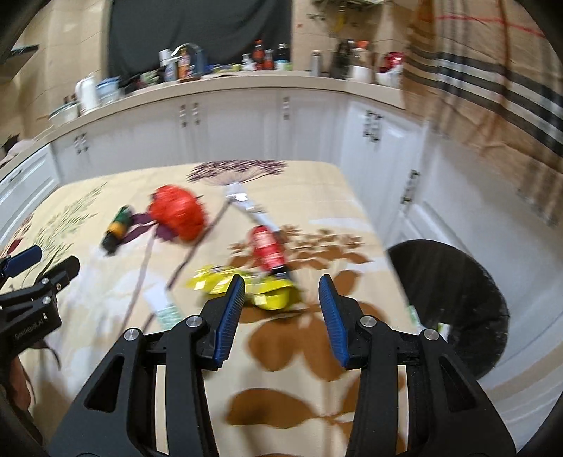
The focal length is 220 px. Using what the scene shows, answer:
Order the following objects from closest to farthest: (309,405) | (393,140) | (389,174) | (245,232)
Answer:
(309,405) < (245,232) < (393,140) < (389,174)

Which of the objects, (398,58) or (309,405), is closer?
(309,405)

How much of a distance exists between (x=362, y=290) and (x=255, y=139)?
1018 mm

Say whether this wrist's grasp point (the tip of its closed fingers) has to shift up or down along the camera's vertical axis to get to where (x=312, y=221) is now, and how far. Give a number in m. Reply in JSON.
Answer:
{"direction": "up", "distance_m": 0.043}

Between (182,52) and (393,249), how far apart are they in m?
1.726

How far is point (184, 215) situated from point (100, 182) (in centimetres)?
36.3

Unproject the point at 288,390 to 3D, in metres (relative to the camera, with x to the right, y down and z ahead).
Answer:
(0.004, 0.109, 0.114)

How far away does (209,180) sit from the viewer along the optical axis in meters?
0.334

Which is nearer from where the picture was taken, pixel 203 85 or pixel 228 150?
pixel 203 85

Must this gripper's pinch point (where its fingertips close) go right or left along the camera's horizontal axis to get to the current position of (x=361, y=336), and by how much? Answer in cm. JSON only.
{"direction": "right", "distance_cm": 2.9}

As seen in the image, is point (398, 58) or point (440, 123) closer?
point (440, 123)

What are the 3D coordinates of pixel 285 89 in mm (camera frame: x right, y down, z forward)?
(15, -654, 882)

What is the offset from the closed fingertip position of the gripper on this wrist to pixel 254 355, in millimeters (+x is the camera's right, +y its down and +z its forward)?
(-21, 56, 5)

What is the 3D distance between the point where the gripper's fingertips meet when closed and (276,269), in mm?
44

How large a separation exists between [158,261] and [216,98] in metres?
0.952

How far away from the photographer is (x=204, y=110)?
35.40 inches

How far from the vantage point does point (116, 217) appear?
222 millimetres

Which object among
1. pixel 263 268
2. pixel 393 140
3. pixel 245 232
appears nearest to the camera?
pixel 263 268

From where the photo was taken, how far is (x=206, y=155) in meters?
1.053

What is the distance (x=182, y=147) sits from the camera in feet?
3.283

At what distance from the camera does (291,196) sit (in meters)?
0.293

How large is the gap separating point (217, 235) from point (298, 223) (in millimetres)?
93

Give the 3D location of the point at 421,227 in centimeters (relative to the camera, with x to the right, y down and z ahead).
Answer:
(41.0, 0.2, 55.0)

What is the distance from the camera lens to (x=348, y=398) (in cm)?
10.7

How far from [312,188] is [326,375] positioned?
247mm

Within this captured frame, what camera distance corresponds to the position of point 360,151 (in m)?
0.897

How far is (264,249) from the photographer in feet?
0.620
